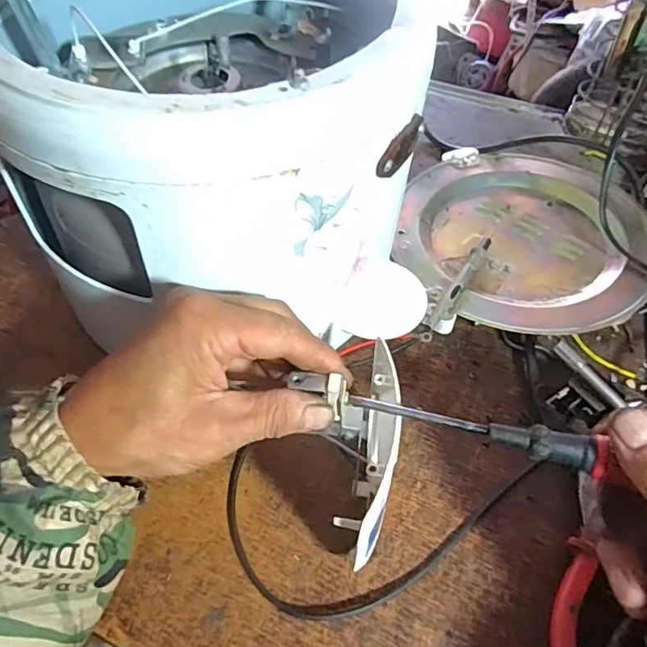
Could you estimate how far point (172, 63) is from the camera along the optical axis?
374mm

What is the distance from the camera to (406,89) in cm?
27.5

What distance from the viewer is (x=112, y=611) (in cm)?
28.5

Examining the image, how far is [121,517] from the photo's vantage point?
0.843 feet

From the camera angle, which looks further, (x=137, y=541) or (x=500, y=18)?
(x=500, y=18)

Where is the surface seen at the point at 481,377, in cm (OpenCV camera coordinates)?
(11.2, 3.9, 39.3)

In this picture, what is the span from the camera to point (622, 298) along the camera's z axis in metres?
0.406

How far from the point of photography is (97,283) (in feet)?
1.008

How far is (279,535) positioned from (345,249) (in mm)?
172

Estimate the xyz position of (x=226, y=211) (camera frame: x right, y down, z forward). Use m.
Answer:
(-0.046, -0.052, 0.248)

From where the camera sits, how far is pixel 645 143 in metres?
0.548

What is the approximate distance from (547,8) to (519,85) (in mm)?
224

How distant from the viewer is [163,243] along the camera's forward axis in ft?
0.853

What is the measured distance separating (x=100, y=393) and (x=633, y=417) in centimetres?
22.8

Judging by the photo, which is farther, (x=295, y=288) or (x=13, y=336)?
(x=13, y=336)

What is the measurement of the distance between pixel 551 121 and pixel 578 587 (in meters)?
0.476

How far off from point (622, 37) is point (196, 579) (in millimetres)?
522

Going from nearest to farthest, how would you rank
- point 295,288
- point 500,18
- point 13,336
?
point 295,288, point 13,336, point 500,18

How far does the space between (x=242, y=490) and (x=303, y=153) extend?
20.6cm

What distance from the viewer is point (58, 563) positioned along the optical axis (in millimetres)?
221

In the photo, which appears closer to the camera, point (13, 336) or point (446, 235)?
point (13, 336)

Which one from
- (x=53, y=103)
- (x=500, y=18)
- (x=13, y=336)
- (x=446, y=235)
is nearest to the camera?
(x=53, y=103)

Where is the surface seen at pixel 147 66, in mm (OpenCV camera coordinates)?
(-122, -177, 364)
